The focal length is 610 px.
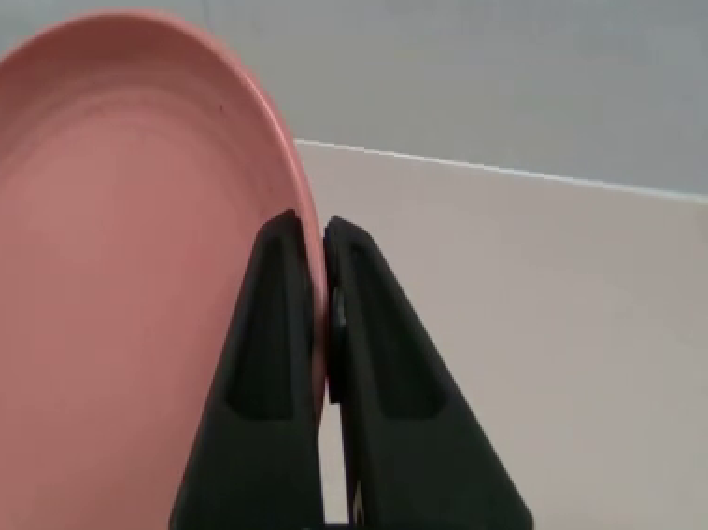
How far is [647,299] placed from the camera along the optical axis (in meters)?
0.45

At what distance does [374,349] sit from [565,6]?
1.769 ft

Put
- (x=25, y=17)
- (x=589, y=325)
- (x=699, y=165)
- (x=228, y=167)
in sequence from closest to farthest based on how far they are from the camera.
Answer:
(x=228, y=167)
(x=589, y=325)
(x=699, y=165)
(x=25, y=17)

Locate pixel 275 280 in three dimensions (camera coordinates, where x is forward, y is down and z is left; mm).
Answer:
(104, 3, 14)

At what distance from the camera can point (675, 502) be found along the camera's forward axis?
0.33m

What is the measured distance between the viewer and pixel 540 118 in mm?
609

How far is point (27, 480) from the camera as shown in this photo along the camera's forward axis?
154 mm

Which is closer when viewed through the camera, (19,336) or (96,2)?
(19,336)

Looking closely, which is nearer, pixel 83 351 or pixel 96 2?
pixel 83 351

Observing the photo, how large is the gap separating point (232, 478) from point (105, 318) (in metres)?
0.10

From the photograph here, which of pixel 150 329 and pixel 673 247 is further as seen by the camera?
pixel 673 247

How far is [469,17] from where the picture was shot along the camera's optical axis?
0.58 m

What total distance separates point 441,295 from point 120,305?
1.091ft

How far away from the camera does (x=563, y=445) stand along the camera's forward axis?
0.36m

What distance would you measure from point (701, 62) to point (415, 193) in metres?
0.25

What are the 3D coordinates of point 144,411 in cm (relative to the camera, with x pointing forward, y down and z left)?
(14.6, 3.7, 5.2)

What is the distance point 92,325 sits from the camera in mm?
156

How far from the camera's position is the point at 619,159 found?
0.60 m

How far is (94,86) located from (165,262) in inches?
2.18

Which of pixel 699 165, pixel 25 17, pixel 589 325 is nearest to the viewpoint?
pixel 589 325

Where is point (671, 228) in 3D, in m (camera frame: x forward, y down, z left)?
(0.520, -0.029, -0.250)

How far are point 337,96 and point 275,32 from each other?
0.10 metres

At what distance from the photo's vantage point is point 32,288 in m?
0.16
